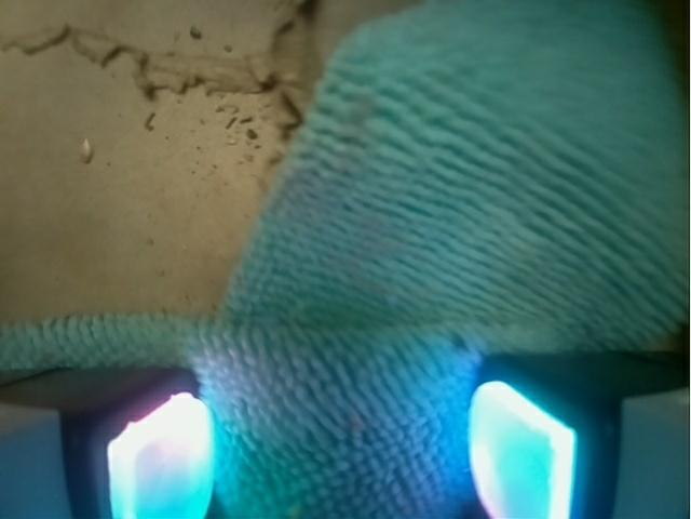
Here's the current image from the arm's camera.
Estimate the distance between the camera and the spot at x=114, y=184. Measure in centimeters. 6.4
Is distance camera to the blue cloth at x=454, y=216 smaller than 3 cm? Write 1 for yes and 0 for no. 0
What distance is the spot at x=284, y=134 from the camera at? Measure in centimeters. 6.6
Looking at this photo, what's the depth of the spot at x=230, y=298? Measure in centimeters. 6.7
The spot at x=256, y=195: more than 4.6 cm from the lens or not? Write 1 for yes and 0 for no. 1
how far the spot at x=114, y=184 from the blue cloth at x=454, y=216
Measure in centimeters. 6.2
